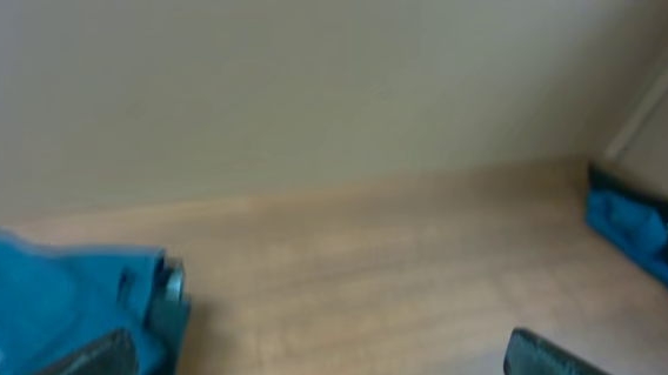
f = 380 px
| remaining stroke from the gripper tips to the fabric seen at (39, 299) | 8 inches |
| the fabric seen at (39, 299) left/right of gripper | Left |
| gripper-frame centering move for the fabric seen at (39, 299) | Left: 10 inches, down: 6 inches |
